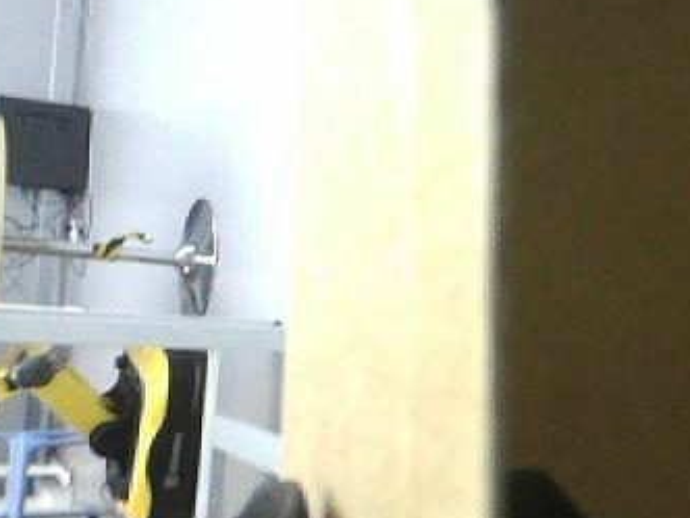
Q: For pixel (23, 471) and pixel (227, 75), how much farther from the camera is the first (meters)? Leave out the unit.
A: 0.97
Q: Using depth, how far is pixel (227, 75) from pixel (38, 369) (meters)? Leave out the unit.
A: 1.24
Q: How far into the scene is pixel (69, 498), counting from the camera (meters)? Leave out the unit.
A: 4.71
